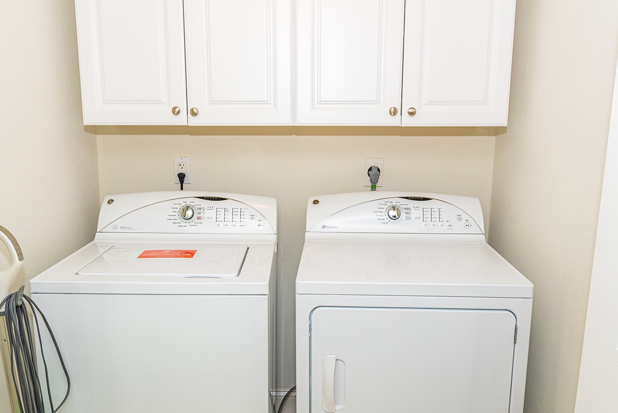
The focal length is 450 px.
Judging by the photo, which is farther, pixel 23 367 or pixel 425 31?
pixel 425 31

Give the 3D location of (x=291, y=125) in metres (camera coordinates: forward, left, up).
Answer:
(1.86, 0.07, 0.33)

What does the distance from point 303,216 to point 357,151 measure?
39 centimetres

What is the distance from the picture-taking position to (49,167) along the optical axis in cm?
167

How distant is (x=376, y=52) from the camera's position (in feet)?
5.38

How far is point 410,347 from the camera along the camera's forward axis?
4.51 feet

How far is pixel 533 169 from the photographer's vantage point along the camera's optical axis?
1664 millimetres

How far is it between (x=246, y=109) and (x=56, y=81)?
0.73m

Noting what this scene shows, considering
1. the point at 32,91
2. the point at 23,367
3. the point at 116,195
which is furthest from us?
the point at 116,195

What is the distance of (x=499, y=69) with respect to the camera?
1.64 metres

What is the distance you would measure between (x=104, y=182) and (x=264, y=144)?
773 millimetres

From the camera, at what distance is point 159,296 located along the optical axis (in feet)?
4.43

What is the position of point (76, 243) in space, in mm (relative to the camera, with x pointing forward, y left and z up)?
(1870, 974, -155)

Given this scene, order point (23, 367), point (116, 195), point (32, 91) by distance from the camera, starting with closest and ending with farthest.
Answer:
point (23, 367) → point (32, 91) → point (116, 195)

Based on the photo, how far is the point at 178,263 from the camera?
4.90 ft

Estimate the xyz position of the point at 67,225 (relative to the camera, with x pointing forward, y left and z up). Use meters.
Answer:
(1.79, 0.97, -0.08)

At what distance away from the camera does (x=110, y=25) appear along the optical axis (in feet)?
5.29

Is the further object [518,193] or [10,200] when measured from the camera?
[518,193]

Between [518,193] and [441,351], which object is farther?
[518,193]

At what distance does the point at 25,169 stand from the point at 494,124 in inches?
66.0

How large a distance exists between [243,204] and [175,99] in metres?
0.48

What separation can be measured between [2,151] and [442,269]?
1.46 metres

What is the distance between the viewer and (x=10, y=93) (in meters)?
1.44
